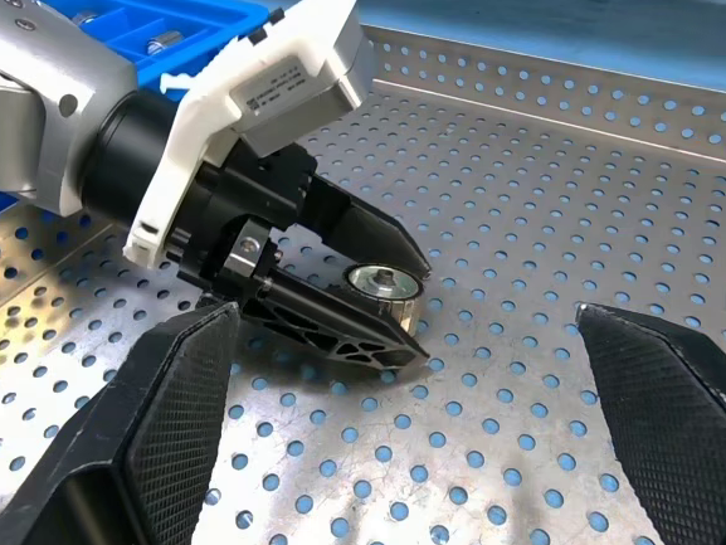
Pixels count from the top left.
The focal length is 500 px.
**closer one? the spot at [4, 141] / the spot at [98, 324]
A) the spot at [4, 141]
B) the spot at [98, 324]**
A

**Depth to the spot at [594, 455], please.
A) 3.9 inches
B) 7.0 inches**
B

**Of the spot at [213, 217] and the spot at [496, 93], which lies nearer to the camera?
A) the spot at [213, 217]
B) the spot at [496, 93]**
A

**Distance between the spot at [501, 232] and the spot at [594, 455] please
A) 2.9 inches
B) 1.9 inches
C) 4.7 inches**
C

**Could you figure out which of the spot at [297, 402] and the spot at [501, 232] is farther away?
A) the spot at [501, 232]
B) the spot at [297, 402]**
A

